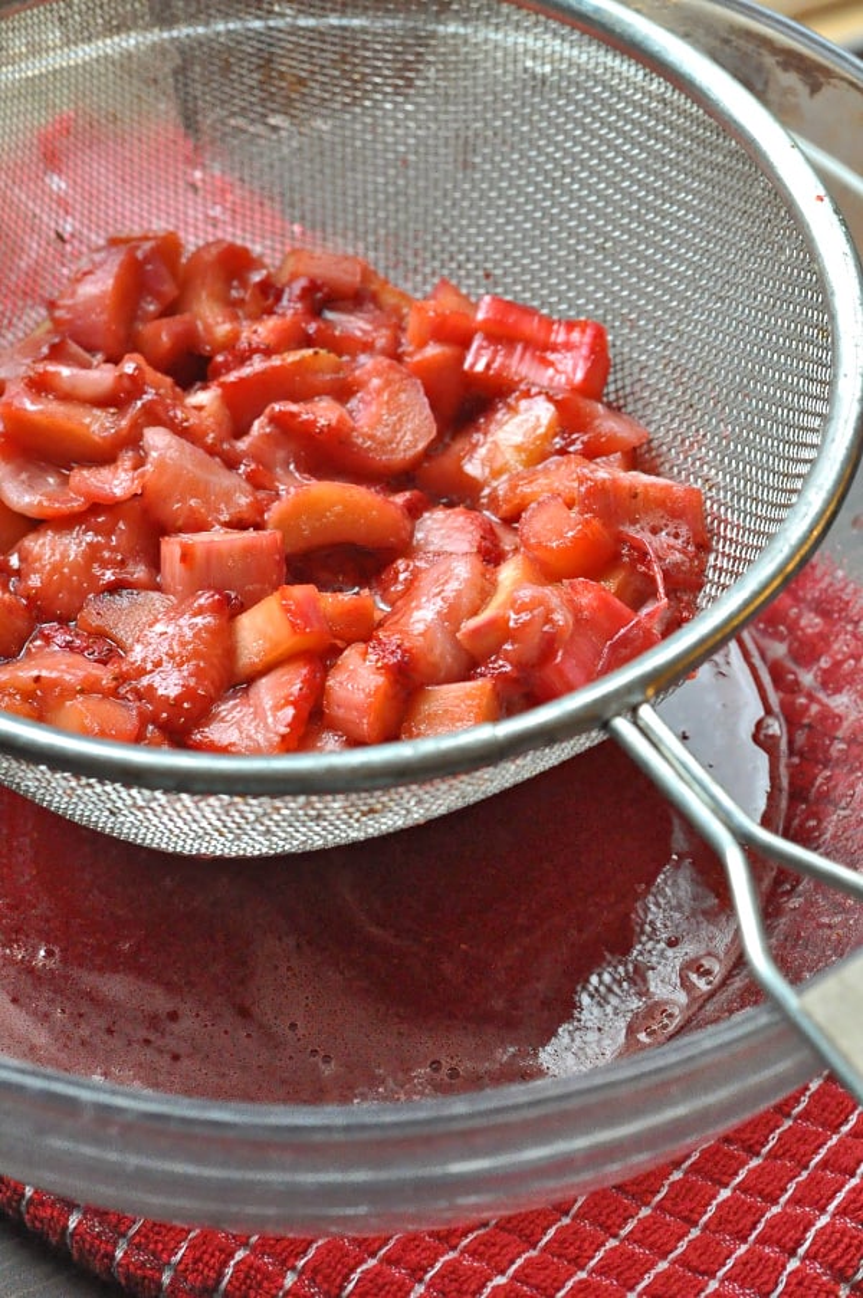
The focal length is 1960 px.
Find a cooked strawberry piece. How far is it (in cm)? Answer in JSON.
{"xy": [340, 518], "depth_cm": 40.8}
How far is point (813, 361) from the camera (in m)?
0.42
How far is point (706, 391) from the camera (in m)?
0.45
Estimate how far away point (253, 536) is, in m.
0.39
